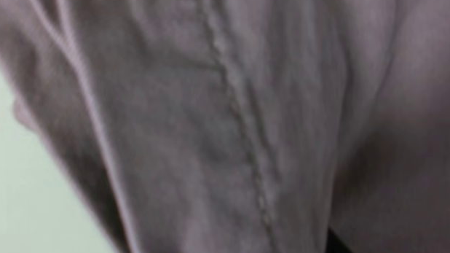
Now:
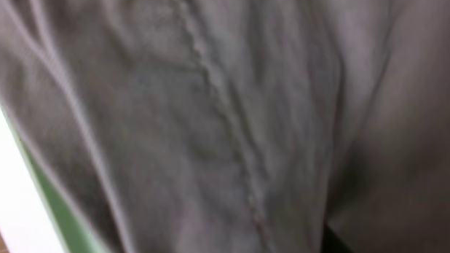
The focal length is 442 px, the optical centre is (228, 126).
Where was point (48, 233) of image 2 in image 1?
out of view
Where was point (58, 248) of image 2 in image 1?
out of view
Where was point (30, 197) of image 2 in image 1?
out of view
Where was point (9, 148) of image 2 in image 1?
out of view
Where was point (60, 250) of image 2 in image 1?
out of view
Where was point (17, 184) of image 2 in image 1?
out of view
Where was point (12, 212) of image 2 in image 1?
out of view
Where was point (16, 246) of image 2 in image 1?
out of view
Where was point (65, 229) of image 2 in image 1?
out of view
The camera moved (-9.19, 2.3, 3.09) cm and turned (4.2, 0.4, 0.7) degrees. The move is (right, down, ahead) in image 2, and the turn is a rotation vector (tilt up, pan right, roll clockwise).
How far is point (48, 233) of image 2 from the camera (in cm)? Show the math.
In image 1: out of view, so can't triangulate
Estimated depth: about 23.2 cm
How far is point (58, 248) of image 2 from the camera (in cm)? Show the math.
In image 1: out of view, so can't triangulate
Estimated depth: about 23.3 cm
